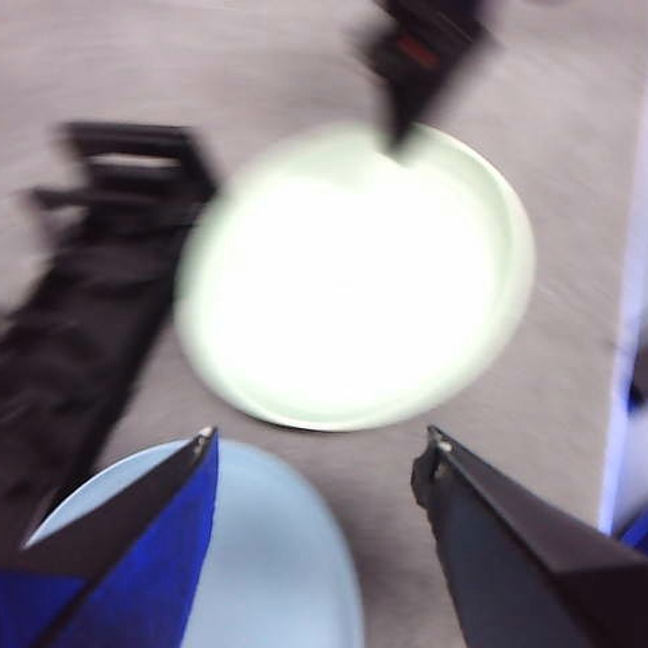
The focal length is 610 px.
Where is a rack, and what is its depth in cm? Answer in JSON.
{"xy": [41, 339], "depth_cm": 42.9}
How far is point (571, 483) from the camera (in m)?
0.322
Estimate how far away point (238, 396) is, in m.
0.390
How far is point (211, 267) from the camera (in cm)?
44.4
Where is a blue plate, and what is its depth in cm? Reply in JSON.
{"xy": [284, 566], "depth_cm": 33.8}
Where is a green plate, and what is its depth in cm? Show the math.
Location: (350, 278)
Edge pixels: (182, 274), (533, 281)
Span in pixels = sqrt((533 - 182)**2 + (281 - 274)**2) = 351 px
Actual span ~ 24.2 cm
Depth = focal length * actual span / span in pixels = 610 * 24.2 / 351 = 42.1 cm
